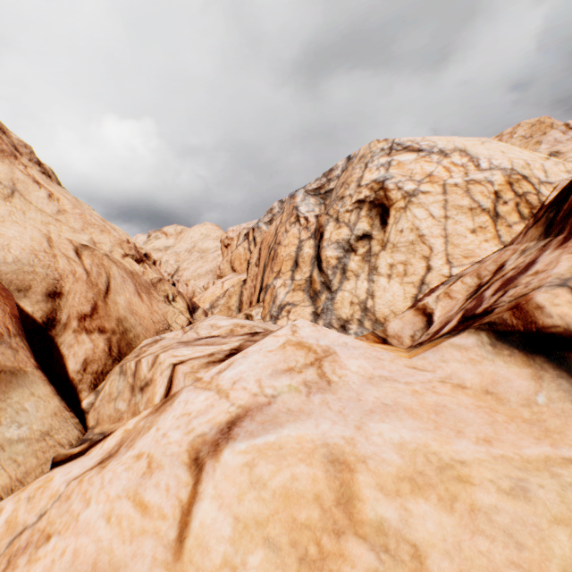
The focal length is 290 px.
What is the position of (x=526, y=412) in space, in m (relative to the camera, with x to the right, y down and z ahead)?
(2.35, 1.23, 2.79)

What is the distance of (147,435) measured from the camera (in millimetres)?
3646

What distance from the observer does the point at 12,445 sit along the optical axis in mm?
4742

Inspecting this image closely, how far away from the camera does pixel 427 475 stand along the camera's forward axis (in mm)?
2400

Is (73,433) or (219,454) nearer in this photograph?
(219,454)

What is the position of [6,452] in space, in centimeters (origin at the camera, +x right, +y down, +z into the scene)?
(-450, 268, 461)

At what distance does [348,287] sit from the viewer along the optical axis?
14.7 meters

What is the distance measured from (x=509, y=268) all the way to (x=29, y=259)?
1093 centimetres

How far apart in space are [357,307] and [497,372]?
424 inches

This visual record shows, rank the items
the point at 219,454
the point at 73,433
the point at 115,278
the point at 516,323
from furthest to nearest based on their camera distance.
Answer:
the point at 115,278, the point at 73,433, the point at 516,323, the point at 219,454

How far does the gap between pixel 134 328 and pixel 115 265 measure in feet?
7.52

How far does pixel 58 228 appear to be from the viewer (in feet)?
31.9

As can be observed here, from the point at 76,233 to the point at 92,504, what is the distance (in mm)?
10070

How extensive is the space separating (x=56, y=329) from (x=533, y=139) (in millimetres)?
77269

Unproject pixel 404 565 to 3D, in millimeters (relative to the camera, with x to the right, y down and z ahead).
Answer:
(865, 2041, 2090)

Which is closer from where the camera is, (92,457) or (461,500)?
(461,500)

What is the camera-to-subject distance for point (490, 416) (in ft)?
9.25

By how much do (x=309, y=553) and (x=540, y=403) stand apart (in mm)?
2554

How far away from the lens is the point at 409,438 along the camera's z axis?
108 inches

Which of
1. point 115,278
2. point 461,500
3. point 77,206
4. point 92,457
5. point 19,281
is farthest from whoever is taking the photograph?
point 77,206

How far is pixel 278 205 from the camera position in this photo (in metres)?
36.5

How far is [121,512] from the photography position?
2.74 m

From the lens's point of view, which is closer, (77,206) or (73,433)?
(73,433)
